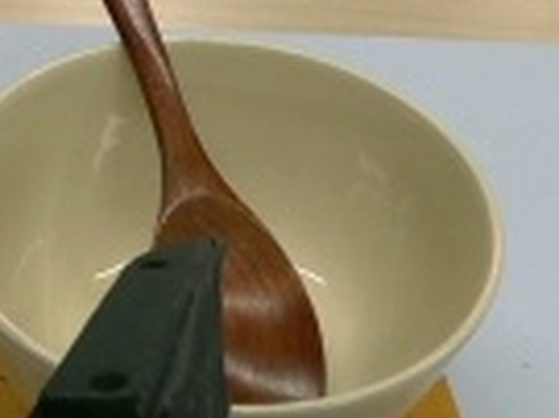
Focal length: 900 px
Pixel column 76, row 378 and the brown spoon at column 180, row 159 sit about 6in from each other.
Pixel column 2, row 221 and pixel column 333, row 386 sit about 4in from each other.
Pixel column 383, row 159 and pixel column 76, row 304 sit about 3in from each other.
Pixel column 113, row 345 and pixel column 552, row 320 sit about 9in from each other.
